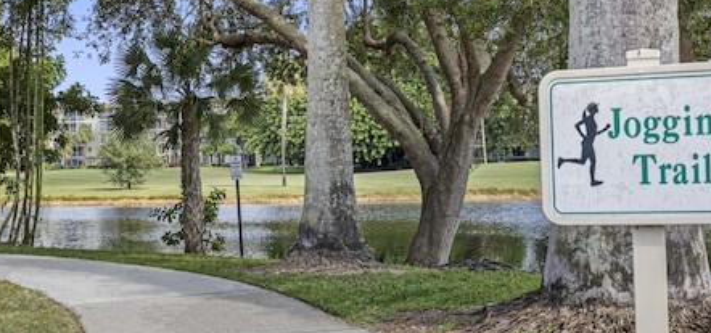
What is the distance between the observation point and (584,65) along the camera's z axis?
575 cm

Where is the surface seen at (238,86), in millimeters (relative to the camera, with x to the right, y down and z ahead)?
(-2227, -1535, 16659)

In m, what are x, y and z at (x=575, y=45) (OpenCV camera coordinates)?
(1.44, -0.79, 5.83)

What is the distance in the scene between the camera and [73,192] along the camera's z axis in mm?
49999

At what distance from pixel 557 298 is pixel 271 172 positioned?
7269 centimetres

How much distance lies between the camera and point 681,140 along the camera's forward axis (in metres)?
3.72

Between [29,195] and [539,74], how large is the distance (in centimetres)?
1115

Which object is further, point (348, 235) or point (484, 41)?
point (484, 41)

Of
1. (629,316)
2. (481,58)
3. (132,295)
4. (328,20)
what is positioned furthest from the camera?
(481,58)

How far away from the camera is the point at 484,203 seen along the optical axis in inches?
1687

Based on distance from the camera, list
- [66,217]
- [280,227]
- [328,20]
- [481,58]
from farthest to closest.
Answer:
[66,217] → [280,227] → [481,58] → [328,20]

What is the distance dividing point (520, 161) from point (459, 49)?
6291 cm

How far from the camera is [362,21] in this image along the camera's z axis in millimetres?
16953

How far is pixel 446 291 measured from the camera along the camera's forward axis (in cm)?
837

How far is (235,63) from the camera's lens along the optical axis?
59.7ft

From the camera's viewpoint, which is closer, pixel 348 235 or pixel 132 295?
pixel 132 295

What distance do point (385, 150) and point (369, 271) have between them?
59396 mm

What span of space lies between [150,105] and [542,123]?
1349 cm

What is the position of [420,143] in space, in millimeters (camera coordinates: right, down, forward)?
(1145, -396, 15518)

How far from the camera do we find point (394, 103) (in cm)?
1617

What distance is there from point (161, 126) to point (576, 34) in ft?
44.7

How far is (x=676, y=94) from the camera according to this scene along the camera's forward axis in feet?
12.2

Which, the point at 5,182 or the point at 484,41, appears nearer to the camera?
the point at 484,41
